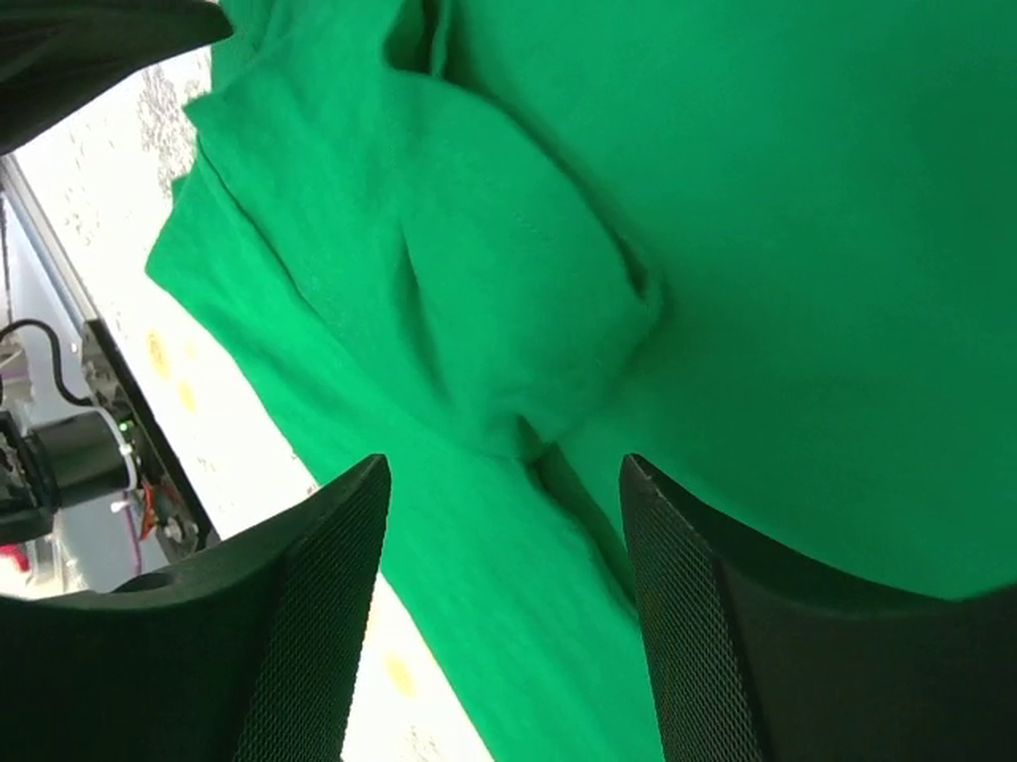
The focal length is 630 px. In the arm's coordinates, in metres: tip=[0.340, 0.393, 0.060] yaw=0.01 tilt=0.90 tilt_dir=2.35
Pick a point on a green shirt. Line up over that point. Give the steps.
Green shirt: at (509, 302)
Going straight down, the gripper lands at: (595, 427)
Error right in the image ≈ -0.028 m
Error up in the image ≈ 0.033 m
Image right, in the arm's axes = (cos(yaw), sin(yaw)) = (cos(0.01), sin(0.01)) = (1.000, 0.010)
Image up, in the arm's axes = (-sin(yaw), cos(yaw)) = (-0.010, 1.000)
Move = error right × image right + error up × image up = -0.028 × (1.000, 0.010) + 0.033 × (-0.010, 1.000) = (-0.028, 0.033) m
Target = tip + move = (0.340, 0.393) + (-0.028, 0.033) = (0.312, 0.426) m
Length of the move = √((-0.028)² + 0.033²) = 0.043 m
Lined up already (within 0.02 m)? 0.043 ≥ 0.02, so no
